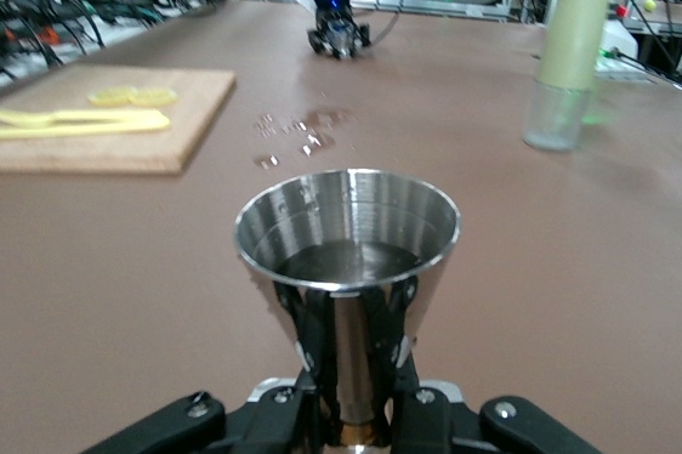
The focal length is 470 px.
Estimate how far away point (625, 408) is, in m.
0.270
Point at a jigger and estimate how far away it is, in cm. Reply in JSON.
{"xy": [346, 250], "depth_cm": 12.0}
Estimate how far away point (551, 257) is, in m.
0.401
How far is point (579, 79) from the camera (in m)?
0.578
